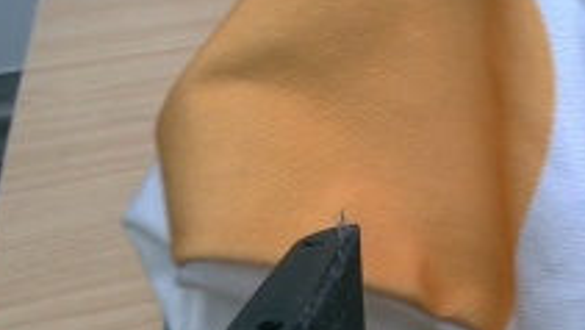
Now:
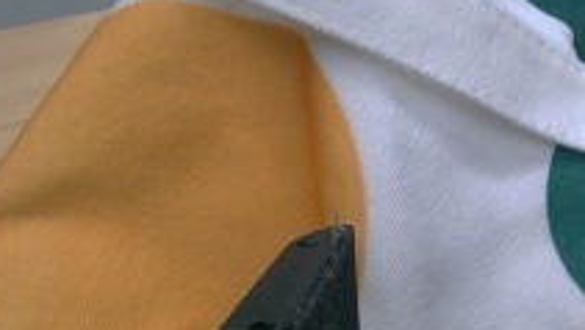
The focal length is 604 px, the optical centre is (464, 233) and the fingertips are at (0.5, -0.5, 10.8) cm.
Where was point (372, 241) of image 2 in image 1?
[559, 111]
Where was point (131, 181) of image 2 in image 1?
[324, 58]
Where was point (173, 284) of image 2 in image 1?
[350, 156]
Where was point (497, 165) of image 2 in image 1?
out of view
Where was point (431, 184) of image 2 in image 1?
out of view
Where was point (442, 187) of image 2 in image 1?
out of view
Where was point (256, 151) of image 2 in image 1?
[430, 45]
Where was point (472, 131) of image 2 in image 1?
out of view
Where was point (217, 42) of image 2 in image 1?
out of view
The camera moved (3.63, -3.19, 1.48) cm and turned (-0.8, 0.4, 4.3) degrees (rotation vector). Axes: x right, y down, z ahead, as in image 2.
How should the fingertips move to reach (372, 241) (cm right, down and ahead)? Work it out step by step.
Match in image 1: (559, 111)
Lens distortion: small
Corrected for the turn = (559, 111) rotated by (0.8, -0.4, -4.3) degrees = (545, 96)
Shift in x = 545 - 372 = 173 px
Pixels from centre = 545 - 464 = 81 px
Depth = (focal length * move right - pixels from centre * move ahead) / shift = (604 * 3.63 - 81 * 1.48) / 173 = (2192.52 - 119.88) / 173 = 2072.64 / 173 = 12.0 cm
Right of the camera = (x - centre x) * depth / focal length = (372 - 464) * 12.0 / 604 = -1.8 cm
Down from the camera = (y - centre y) * depth / focal length = (241 - 233) * 12.0 / 604 = 0.2 cm
Offset = (right, down, depth) - fingertips = (-1.8, 0.2, 12.0) - (0.5, -0.5, 10.8) = (-2.3, 0.7, 1.2) cm
Between the fingers? maybe
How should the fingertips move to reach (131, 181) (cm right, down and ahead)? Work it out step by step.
Match in image 1: (324, 58)
Lens distortion: small
Corrected for the turn = (324, 58) rotated by (0.8, -0.4, -4.3) degrees = (306, 60)
Shift in x = 306 - 131 = 175 px
Pixels from centre = 306 - 464 = -158 px
Depth = (focal length * move right - pixels from centre * move ahead) / shift = (604 * 3.63 - (-158) * 1.48) / 175 = (2192.52 - (-233.84)) / 175 = 2426.36 / 175 = 13.9 cm
Right of the camera = (x - centre x) * depth / focal length = (131 - 464) * 13.9 / 604 = -7.7 cm
Down from the camera = (y - centre y) * depth / focal length = (181 - 233) * 13.9 / 604 = -1.2 cm
Offset = (right, down, depth) - fingertips = (-7.7, -1.2, 13.9) - (0.5, -0.5, 10.8) = (-8.2, -0.7, 3.1) cm
Between the fingers? no
